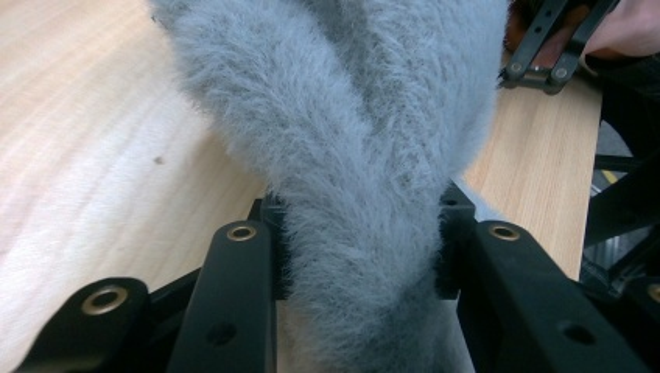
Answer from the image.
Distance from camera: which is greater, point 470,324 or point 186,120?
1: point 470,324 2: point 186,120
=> 2: point 186,120
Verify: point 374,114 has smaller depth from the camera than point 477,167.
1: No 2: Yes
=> 2: Yes
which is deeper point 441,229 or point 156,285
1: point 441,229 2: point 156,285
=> 2: point 156,285
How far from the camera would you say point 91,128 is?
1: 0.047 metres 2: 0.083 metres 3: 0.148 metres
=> 3: 0.148 metres
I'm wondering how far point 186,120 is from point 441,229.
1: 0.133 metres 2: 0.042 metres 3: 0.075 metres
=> 1: 0.133 metres
